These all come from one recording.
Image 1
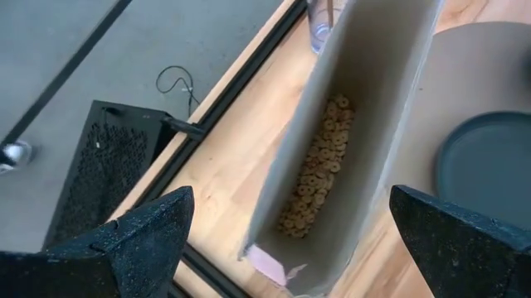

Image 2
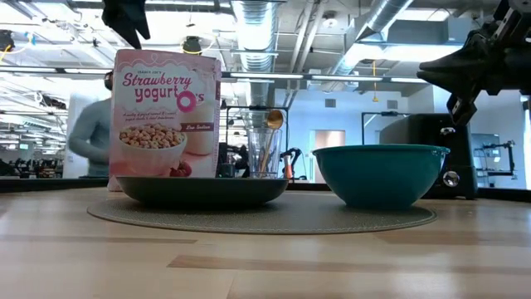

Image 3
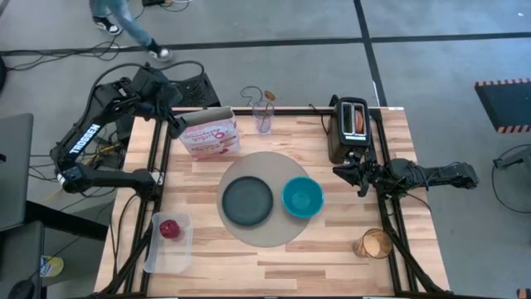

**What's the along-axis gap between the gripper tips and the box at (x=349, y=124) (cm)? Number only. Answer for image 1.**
26.4

